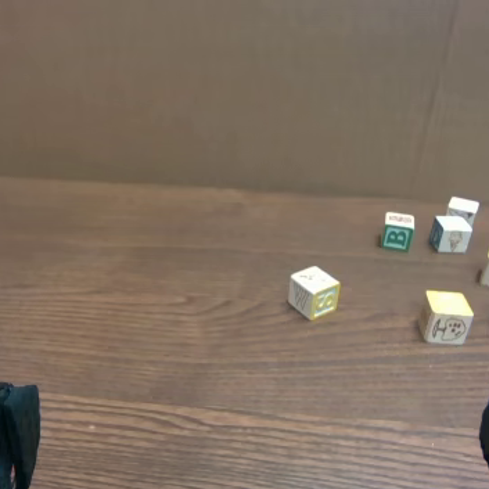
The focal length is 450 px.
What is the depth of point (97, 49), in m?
0.579
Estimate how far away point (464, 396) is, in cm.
31.4
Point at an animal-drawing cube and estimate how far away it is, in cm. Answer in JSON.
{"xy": [445, 319], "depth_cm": 35.0}
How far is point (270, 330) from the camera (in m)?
0.371
